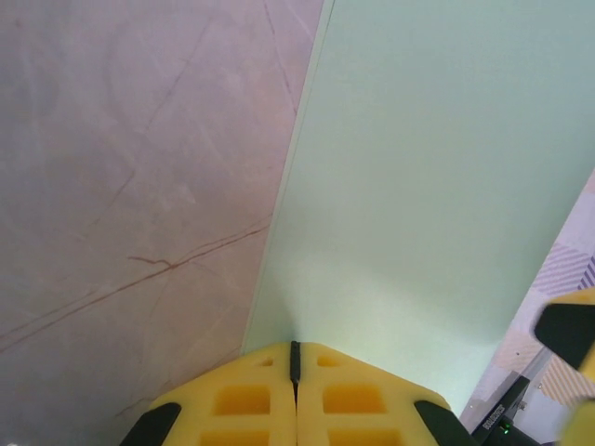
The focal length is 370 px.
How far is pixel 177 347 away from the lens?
69 mm

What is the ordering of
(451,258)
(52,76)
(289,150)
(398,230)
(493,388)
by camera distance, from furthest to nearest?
1. (493,388)
2. (451,258)
3. (398,230)
4. (289,150)
5. (52,76)

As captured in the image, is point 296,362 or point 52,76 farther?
point 296,362

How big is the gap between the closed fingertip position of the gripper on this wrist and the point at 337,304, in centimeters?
1.8

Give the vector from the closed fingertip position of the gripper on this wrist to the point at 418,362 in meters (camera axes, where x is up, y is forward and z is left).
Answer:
(-0.017, 0.043, -0.047)

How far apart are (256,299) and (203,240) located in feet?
0.07

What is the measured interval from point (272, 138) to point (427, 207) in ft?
0.18

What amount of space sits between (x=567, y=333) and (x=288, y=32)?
148mm

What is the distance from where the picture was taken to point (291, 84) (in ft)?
0.21

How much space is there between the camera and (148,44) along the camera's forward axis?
0.157 feet

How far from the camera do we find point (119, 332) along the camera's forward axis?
0.197 ft

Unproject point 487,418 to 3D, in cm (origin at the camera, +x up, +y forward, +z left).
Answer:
(-19.8, 36.7, -19.8)

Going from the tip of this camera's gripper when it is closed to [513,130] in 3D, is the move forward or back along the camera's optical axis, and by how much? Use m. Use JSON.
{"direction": "forward", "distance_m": 0.024}

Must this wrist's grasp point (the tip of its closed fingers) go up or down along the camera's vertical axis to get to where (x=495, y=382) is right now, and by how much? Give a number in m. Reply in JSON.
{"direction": "down", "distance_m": 0.109}

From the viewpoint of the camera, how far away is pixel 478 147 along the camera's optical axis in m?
0.11

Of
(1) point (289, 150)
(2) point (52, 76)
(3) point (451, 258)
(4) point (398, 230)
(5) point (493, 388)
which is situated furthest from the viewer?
(5) point (493, 388)

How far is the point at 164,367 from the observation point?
0.07 meters

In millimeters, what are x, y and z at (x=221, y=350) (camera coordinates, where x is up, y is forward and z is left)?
(-27, 78, 15)

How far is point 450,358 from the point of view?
15.1cm

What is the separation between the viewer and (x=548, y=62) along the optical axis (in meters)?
0.12

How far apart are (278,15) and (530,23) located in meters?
0.09

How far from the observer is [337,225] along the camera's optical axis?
0.279 feet

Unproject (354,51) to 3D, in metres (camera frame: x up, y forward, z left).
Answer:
(0.034, 0.070, -0.012)

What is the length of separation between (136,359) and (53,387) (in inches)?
0.50

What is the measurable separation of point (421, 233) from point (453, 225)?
0.02 meters

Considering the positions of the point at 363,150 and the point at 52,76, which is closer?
the point at 52,76

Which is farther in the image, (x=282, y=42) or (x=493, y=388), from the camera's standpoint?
(x=493, y=388)
